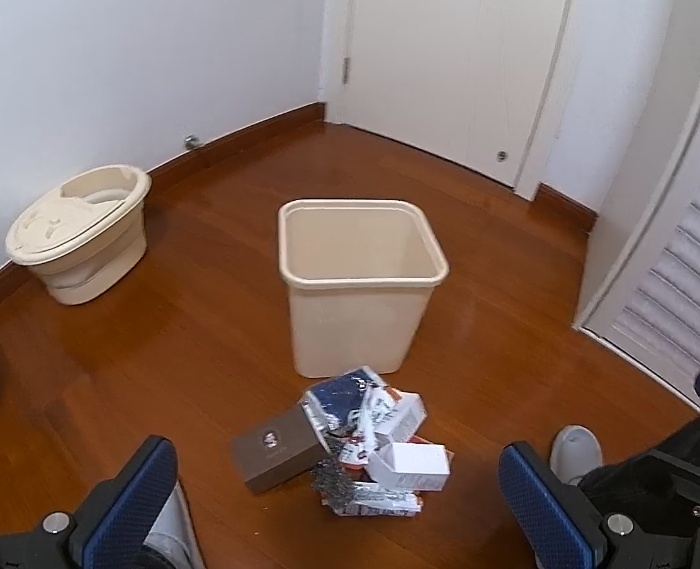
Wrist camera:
Prompt: Figure out whether pixel (x=379, y=60) or pixel (x=322, y=428) is nearer the camera.
Response: Pixel (x=322, y=428)

Prompt: Where along the depth axis is pixel (x=265, y=320), counting from the camera? In cm, please. No need to be exact.
Response: Roughly 77 cm

Prompt: what is the distance from camera to pixel (x=329, y=160) minus the distance to pixel (x=223, y=382)
In cm, please. No need to be exact.
Response: Roughly 68 cm

Prompt: Camera distance of pixel (x=446, y=353)? In cm, please. No need to be exact.
Response: Roughly 75 cm

